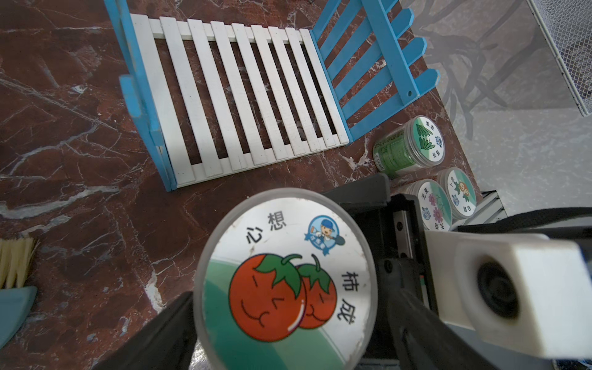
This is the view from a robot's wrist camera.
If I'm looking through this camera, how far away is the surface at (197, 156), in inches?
10
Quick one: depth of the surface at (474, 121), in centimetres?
58
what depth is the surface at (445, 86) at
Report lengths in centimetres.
61
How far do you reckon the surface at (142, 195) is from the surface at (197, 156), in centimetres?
7
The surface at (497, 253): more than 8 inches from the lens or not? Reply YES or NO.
NO
